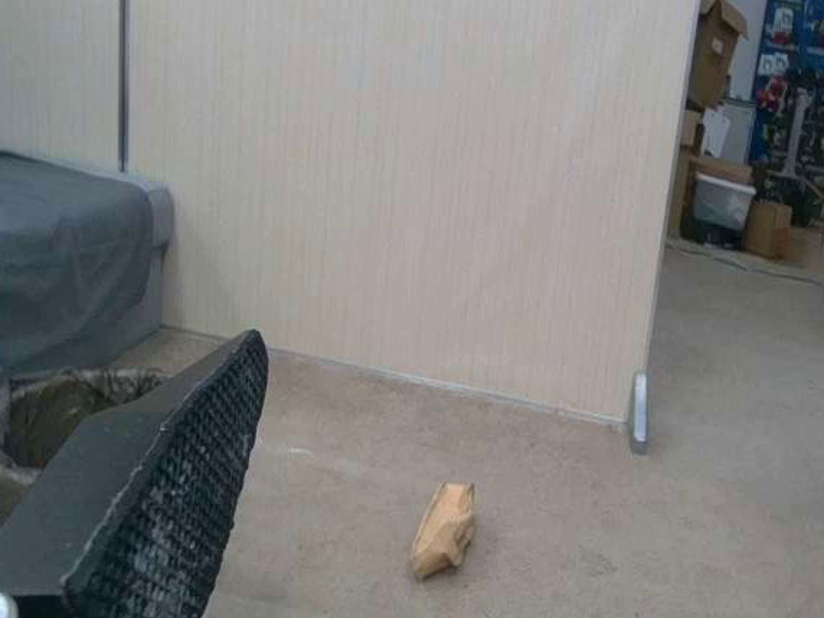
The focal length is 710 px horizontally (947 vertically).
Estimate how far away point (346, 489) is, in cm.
128.3
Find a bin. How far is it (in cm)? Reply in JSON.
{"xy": [35, 431], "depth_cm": 78.3}
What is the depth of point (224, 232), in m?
1.718
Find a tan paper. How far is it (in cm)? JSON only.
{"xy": [444, 529], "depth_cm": 111.1}
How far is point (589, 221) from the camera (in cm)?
165.0
